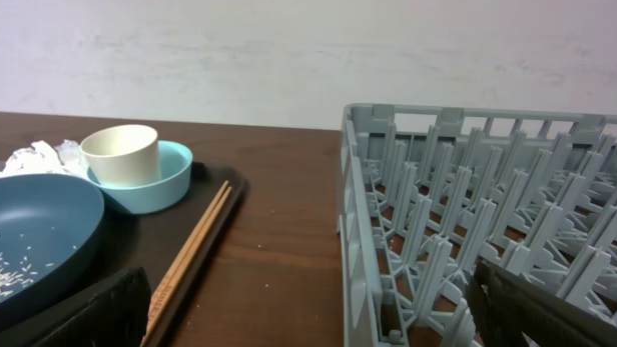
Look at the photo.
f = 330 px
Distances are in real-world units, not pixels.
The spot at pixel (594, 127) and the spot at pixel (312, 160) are 38.1 centimeters apart.
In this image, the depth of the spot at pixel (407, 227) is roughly 37.1 centimeters.
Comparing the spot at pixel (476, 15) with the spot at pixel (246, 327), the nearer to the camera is the spot at pixel (246, 327).
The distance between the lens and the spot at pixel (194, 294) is 28.9 centimeters.
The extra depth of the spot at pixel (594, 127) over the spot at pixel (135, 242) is 9.1 centimeters.
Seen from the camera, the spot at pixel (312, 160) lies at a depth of 51.4 centimeters.
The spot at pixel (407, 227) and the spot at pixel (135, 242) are 29.6 centimeters apart.
